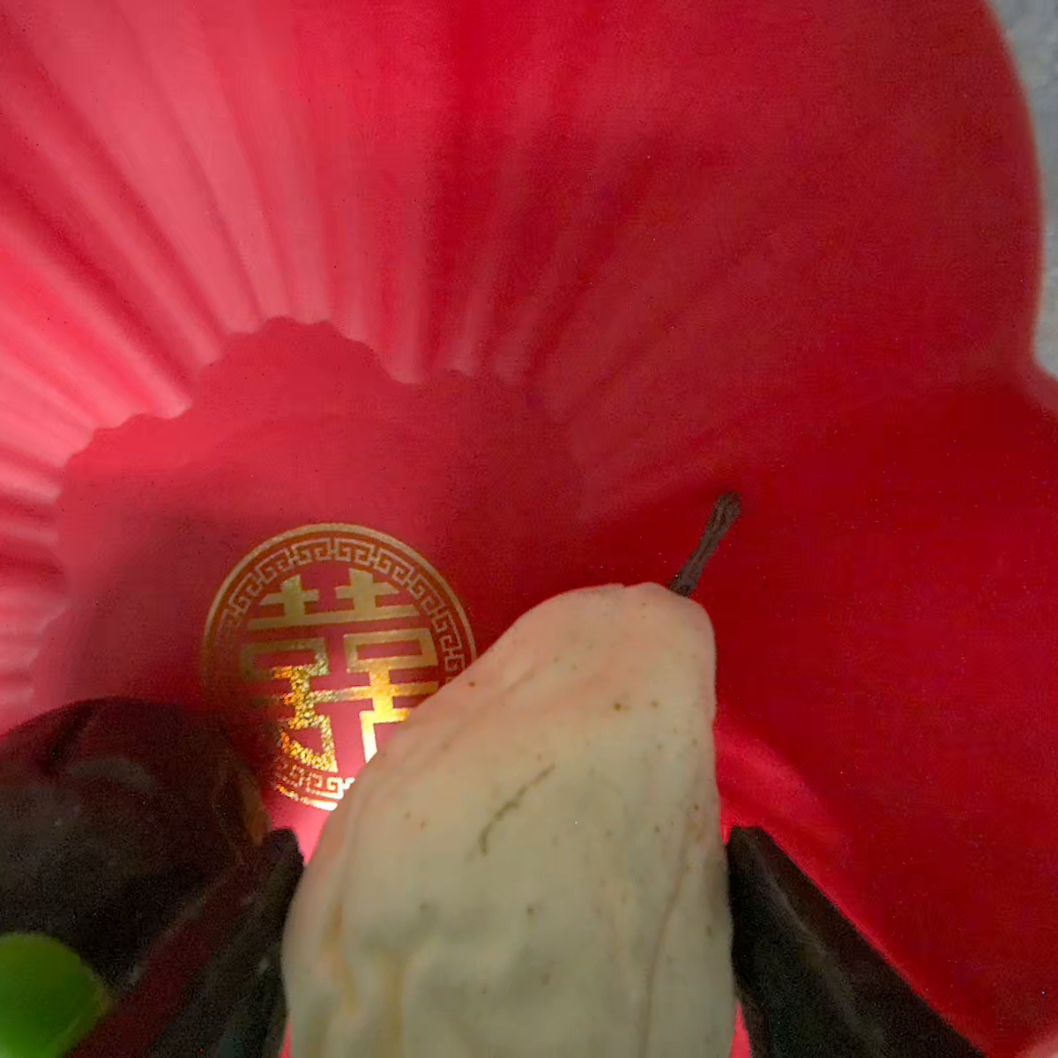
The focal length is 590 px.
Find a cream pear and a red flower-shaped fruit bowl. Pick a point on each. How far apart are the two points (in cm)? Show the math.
Cream pear: at (556, 715), depth ≈ 8.1 cm
Red flower-shaped fruit bowl: at (925, 274), depth ≈ 7.1 cm
Difference in the image plane ≈ 6.8 cm
Depth difference = 8.1 − 7.1 = 1.0 cm
Distance = √(difference in the image plane² + depth difference²) = √(6.8² + 1.0²) = 6.9 cm
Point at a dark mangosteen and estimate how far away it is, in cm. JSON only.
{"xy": [89, 787], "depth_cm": 9.3}
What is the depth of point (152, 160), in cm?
9.4
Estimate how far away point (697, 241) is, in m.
0.086
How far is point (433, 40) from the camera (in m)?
0.079
